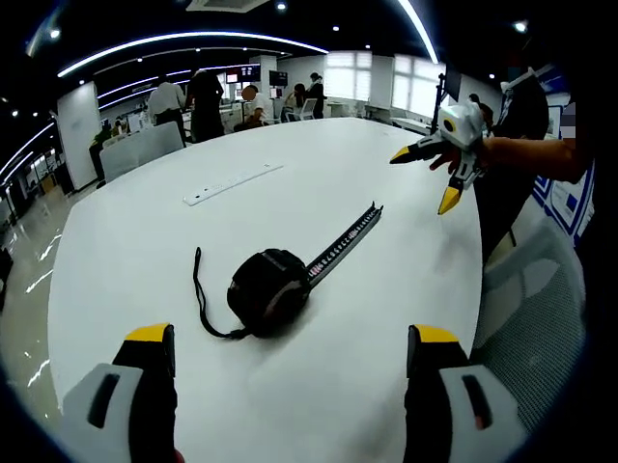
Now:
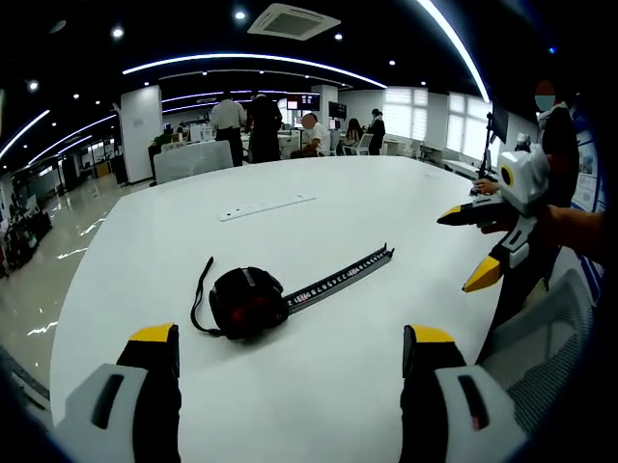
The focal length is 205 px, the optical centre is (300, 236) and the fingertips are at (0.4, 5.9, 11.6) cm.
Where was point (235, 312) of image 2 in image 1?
[268, 305]
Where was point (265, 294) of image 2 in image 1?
[297, 277]
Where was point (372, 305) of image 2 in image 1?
[382, 264]
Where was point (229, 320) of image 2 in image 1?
[261, 316]
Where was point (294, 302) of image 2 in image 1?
[309, 276]
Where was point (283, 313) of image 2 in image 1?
[307, 292]
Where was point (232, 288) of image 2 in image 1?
[255, 279]
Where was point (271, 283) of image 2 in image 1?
[297, 262]
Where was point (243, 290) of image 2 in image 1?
[272, 278]
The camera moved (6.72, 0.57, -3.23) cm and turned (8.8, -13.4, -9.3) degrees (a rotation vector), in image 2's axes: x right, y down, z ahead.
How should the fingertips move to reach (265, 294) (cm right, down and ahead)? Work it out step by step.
Match in image 1: (297, 277)
Lens distortion: small
With the camera's turn undone = (297, 277) rotated by (-8.8, 13.4, 9.3) degrees = (337, 315)
Parallax in x = 337 − 265 = 72 px
Pixels from centre = 337 − 300 = 37 px
Depth = (focal length × move right − pixels from centre × move ahead) / parallax = (205 × 6.72 − 37 × (-3.23)) / 72 = (1377.6 − (-119.51)) / 72 = 1497.11 / 72 = 20.8 cm
Right of the camera ≈ -3.7 cm
Down from the camera ≈ 6.1 cm
Offset = (right, down, depth) − fingertips = (-3.7, 6.1, 20.8) − (0.4, 5.9, 11.6) = (-4.1, 0.2, 9.2) cm
If I closed now, would that point be between the fingertips? no
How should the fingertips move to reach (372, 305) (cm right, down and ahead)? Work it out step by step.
Match in image 1: (382, 264)
Lens distortion: small
With the camera's turn undone = (382, 264) rotated by (-8.8, 13.4, 9.3) degrees = (440, 323)
Parallax in x = 440 − 372 = 68 px
Pixels from centre = 440 − 300 = 140 px
Depth = (focal length × move right − pixels from centre × move ahead) / parallax = (205 × 6.72 − 140 × (-3.23)) / 68 = (1377.6 − (-452.2)) / 68 = 1829.8 / 68 = 26.9 cm
Right of the camera ≈ 10.3 cm
Down from the camera ≈ 9.8 cm
Offset = (right, down, depth) − fingertips = (10.3, 9.8, 26.9) − (0.4, 5.9, 11.6) = (9.9, 3.9, 15.3) cm
If I closed now, would that point be between the fingertips? no
